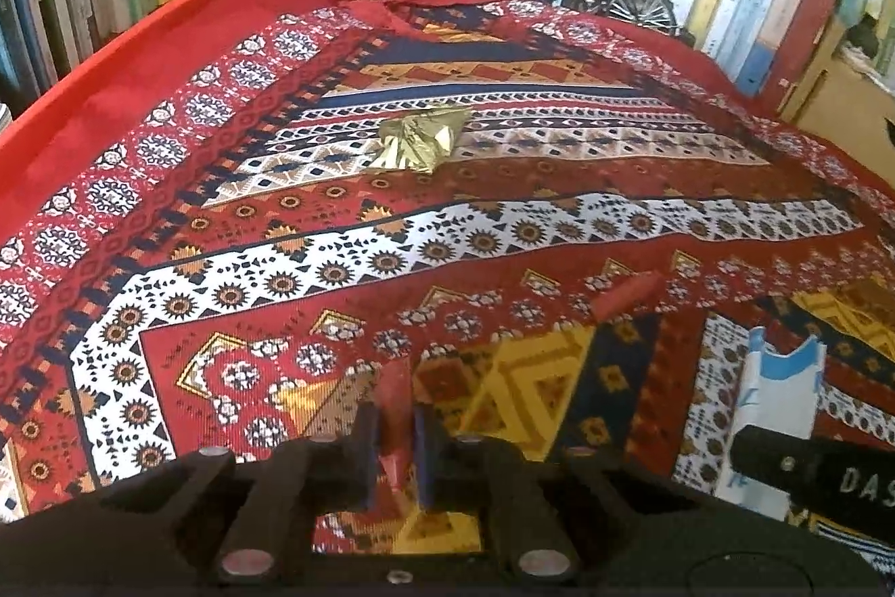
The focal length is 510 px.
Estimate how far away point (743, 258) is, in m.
0.259
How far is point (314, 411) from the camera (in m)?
0.197
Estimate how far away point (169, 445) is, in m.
0.184
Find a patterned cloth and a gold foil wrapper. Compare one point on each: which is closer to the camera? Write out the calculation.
Patterned cloth: pixel (220, 281), depth ≈ 22.6 cm
Gold foil wrapper: pixel (419, 140), depth ≈ 25.6 cm
Depths: 22.6 < 25.6
Answer: patterned cloth
